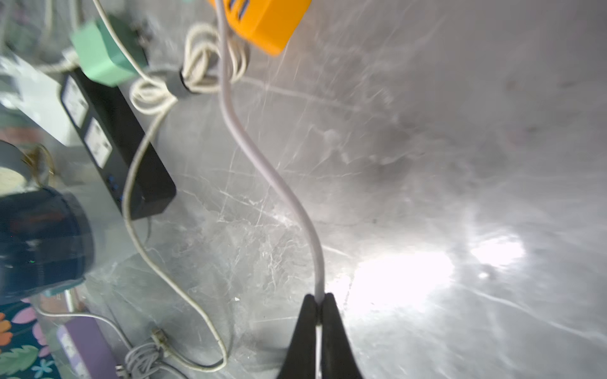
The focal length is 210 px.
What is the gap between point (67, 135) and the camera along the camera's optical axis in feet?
0.838

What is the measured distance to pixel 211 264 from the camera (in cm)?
22.2

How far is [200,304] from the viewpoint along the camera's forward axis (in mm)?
240

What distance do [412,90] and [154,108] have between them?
22.3cm

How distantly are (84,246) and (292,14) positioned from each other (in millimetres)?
259

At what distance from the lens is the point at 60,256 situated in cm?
18.3

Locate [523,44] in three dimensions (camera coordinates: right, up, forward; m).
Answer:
(0.103, 0.064, 0.104)

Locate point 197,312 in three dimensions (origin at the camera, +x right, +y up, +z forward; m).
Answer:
(-0.134, -0.138, 0.245)

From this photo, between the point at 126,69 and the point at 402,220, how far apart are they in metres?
0.272

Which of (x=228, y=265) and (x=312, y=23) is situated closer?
(x=312, y=23)

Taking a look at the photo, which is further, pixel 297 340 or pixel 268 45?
pixel 268 45

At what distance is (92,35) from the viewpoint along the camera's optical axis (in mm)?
189

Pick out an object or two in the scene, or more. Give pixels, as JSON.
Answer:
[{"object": "white cable", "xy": [318, 269]}]

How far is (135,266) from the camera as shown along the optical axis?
286 mm

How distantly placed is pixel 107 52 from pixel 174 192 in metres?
0.127

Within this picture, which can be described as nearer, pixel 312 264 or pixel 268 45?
pixel 268 45

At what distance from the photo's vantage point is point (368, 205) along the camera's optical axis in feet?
0.480

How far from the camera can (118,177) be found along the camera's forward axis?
0.209m
